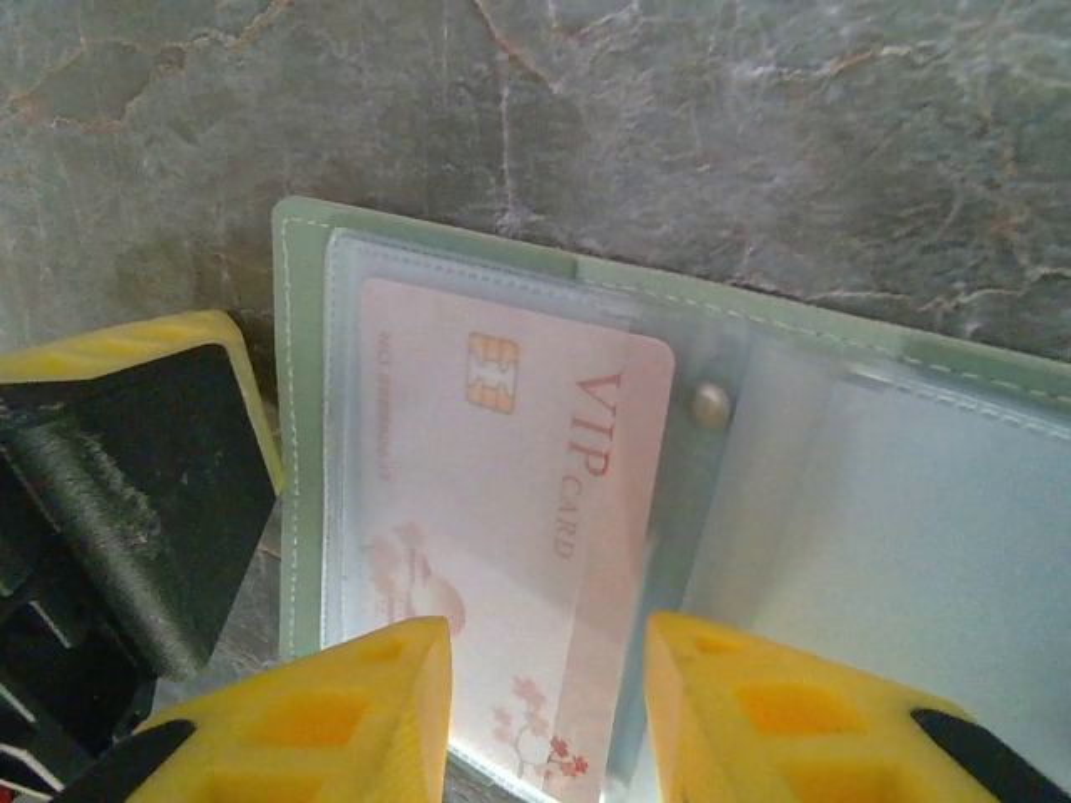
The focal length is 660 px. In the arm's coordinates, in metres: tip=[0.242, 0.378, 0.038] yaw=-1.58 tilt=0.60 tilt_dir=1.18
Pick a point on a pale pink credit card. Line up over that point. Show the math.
Pale pink credit card: at (502, 485)
Where the gripper would land: (600, 588)
Gap right in the image ~ -0.018 m
Gap up in the image ~ 0.015 m
Image right, in the arm's axes = (cos(yaw), sin(yaw)) = (cos(-1.58), sin(-1.58)) = (-0.009, -1.000)
Image up, in the arm's axes = (-sin(yaw), cos(yaw)) = (1.000, -0.009)
Move = gap right * image right + gap up * image up = -0.018 * (-0.009, -1.000) + 0.015 * (1.000, -0.009) = (0.015, 0.018) m
Target = tip + move = (0.242, 0.378) + (0.015, 0.018) = (0.257, 0.396) m
Distance to move = sqrt(0.015**2 + 0.018**2) = 0.023 m
Already lined up (within 0.02 m)? 0.023 >= 0.02, so no
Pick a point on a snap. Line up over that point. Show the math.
Snap: at (710, 402)
Where the gripper would land: (600, 588)
Gap right in the image ~ 0.017 m
Gap up in the image ~ 0.034 m
Image right, in the arm's axes = (cos(yaw), sin(yaw)) = (cos(-1.58), sin(-1.58)) = (-0.009, -1.000)
Image up, in the arm's axes = (-sin(yaw), cos(yaw)) = (1.000, -0.009)
Move = gap right * image right + gap up * image up = 0.017 * (-0.009, -1.000) + 0.034 * (1.000, -0.009) = (0.034, -0.017) m
Target = tip + move = (0.242, 0.378) + (0.034, -0.017) = (0.276, 0.361) m
Distance to move = sqrt(0.034**2 + (-0.017)**2) = 0.038 m
Already lined up (within 0.02 m)? 0.038 >= 0.02, so no
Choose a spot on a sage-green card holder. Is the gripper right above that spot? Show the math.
Sage-green card holder: at (305, 420)
Where the gripper would land: (600, 588)
Gap right in the image ~ -0.066 m
Gap up in the image ~ 0.020 m
Image right, in the arm's axes = (cos(yaw), sin(yaw)) = (cos(-1.58), sin(-1.58)) = (-0.009, -1.000)
Image up, in the arm's axes = (-sin(yaw), cos(yaw)) = (1.000, -0.009)
Move = gap right * image right + gap up * image up = -0.066 * (-0.009, -1.000) + 0.020 * (1.000, -0.009) = (0.021, 0.066) m
Target = tip + move = (0.242, 0.378) + (0.021, 0.066) = (0.263, 0.444) m
Distance to move = sqrt(0.021**2 + 0.066**2) = 0.069 m
Lined up (within 0.02 m)? 0.069 >= 0.02, so no
